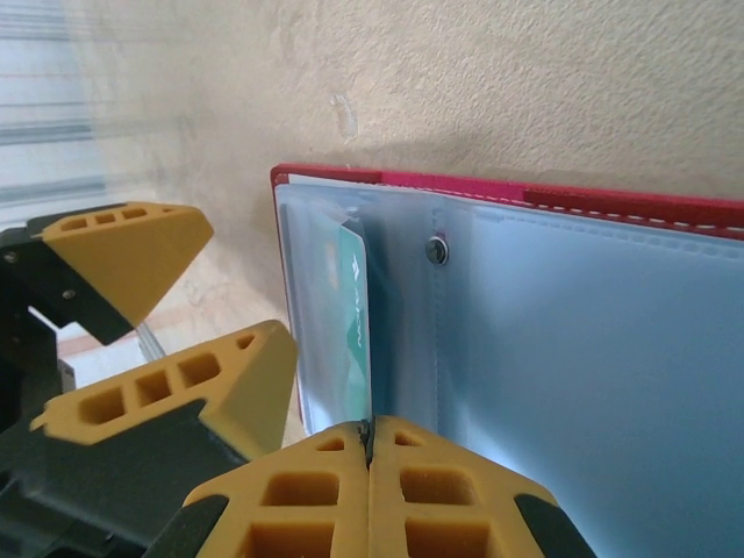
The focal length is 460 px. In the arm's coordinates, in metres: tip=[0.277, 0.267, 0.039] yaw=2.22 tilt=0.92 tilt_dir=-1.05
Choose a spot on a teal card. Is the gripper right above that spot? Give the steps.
Teal card: at (353, 313)
Spot straight below the gripper: (449, 401)
Offset right in the image ~ -0.012 m
Offset up in the image ~ 0.024 m
Image right, in the arm's axes = (cos(yaw), sin(yaw)) = (cos(2.22), sin(2.22)) = (-0.605, 0.797)
Image up, in the arm's axes = (-sin(yaw), cos(yaw)) = (-0.797, -0.605)
Move = offset right * image right + offset up * image up = -0.012 * (-0.605, 0.797) + 0.024 * (-0.797, -0.605) = (-0.012, -0.024) m
Goal = tip + move = (0.277, 0.267) + (-0.012, -0.024) = (0.265, 0.243) m
Distance to move = sqrt((-0.012)**2 + (-0.024)**2) = 0.027 m
Lined up (within 0.02 m)? 0.027 >= 0.02, so no
